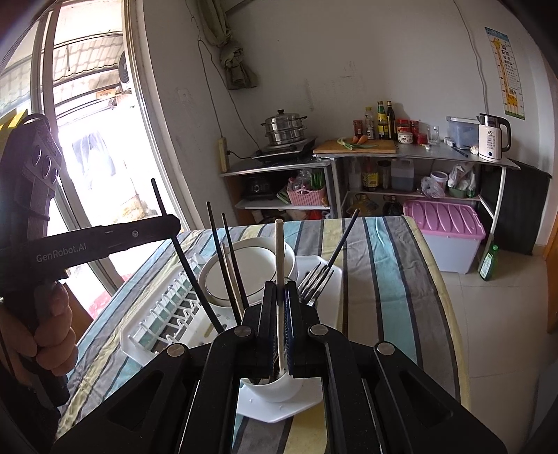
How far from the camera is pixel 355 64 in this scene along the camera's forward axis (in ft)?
3.28

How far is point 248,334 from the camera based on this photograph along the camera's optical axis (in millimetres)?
75

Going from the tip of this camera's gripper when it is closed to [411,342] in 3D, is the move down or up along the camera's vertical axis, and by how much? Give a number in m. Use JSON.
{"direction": "down", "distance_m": 0.107}

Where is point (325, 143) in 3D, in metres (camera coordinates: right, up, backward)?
(0.290, 0.542, -1.185)

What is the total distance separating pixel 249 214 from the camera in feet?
5.46

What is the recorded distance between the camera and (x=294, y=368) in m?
0.07

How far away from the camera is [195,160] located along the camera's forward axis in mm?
1172

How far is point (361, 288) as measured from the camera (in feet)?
1.06

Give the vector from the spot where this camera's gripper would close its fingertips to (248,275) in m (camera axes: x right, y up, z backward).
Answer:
(-0.048, -0.030, -0.214)

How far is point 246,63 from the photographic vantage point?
1.25 metres

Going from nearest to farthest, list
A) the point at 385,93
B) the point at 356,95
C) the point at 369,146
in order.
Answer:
1. the point at 369,146
2. the point at 385,93
3. the point at 356,95

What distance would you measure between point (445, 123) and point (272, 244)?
1.43m

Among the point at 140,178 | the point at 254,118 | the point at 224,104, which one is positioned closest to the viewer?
the point at 224,104

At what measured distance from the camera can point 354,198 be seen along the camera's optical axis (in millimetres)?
1374

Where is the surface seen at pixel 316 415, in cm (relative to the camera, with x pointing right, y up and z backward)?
(4.4, -20.5, -17.5)

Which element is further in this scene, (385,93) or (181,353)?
(385,93)

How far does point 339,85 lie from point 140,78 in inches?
49.13

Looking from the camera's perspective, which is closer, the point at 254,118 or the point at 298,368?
the point at 298,368

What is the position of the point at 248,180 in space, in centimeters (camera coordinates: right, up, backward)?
(-20.0, 37.3, -143.8)

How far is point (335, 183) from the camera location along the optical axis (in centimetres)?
110.7

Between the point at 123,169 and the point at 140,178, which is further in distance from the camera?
the point at 140,178

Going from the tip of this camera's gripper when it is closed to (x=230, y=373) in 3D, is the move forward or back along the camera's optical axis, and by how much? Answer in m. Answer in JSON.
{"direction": "back", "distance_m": 0.073}

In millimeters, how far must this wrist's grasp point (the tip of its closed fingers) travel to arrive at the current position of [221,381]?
79

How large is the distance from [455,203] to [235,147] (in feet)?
5.17

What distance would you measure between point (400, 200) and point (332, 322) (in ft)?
4.37

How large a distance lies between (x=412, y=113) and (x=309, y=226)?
1.20 metres

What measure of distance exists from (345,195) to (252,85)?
1075mm
